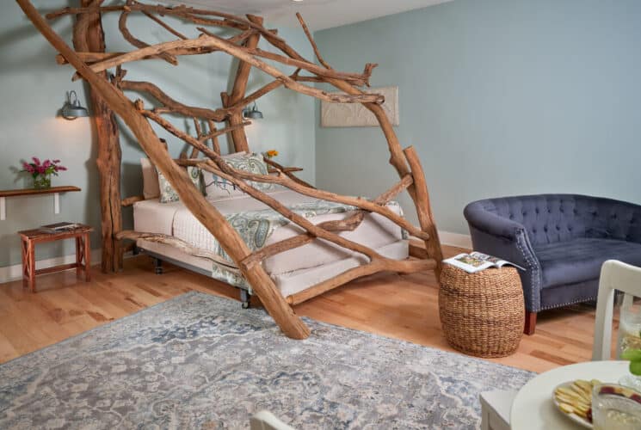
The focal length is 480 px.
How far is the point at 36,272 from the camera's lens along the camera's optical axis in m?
4.22

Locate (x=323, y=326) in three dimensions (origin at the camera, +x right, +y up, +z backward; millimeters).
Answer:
(24, -762, -3295)

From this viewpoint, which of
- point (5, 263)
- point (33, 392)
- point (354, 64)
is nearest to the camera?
point (33, 392)

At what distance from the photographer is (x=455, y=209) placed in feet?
18.3

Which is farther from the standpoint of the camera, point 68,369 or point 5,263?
point 5,263

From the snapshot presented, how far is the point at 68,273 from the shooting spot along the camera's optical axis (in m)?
4.64

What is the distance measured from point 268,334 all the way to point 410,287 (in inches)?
59.8

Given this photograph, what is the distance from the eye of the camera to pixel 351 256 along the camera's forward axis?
3.95 metres

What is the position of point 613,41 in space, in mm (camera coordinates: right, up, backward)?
(2580, 1525, -4234)

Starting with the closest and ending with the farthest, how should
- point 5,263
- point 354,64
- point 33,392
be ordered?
point 33,392, point 5,263, point 354,64

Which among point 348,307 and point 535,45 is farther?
point 535,45

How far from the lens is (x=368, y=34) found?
610cm

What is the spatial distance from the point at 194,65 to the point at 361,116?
2.17 meters

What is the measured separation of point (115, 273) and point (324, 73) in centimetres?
277

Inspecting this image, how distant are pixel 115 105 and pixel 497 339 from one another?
2984 millimetres

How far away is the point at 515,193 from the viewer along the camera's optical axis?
16.6ft

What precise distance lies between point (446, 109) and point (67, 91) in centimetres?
397

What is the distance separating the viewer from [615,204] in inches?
154

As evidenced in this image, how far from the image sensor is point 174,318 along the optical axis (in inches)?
136

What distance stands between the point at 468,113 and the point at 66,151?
165 inches

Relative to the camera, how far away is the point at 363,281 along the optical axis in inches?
171

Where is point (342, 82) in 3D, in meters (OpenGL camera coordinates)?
(0.20, 1.20, -4.38)

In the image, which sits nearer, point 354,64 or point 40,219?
point 40,219
